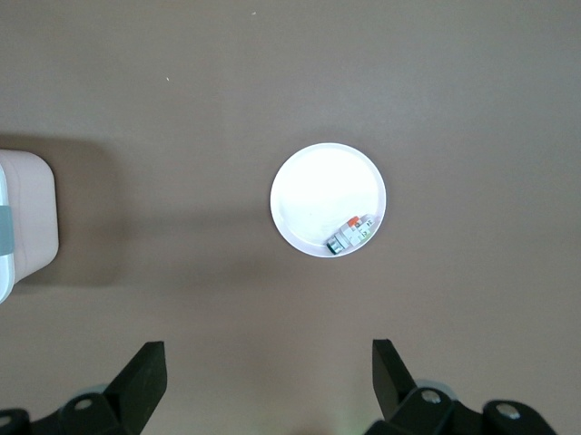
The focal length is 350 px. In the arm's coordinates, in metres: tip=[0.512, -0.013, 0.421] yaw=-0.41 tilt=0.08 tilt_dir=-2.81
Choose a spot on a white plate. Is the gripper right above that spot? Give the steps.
White plate: at (328, 185)
Spot straight below the gripper: (297, 212)
Gap right in the image: about 0.050 m
Gap up in the image: about 0.043 m
Image right, in the arm's axes = (cos(yaw), sin(yaw)) = (cos(-0.41), sin(-0.41)) = (0.917, -0.399)
Image up, in the arm's axes = (-sin(yaw), cos(yaw)) = (0.399, 0.917)
Move = gap right * image right + gap up * image up = 0.050 * (0.917, -0.399) + 0.043 * (0.399, 0.917) = (0.063, 0.019) m
New position = tip + move = (0.512, -0.013) + (0.063, 0.019) = (0.575, 0.006) m
Distance to move = sqrt(0.063^2 + 0.019^2) = 0.066 m
Lined up (within 0.02 m)? 0.066 >= 0.02, so no
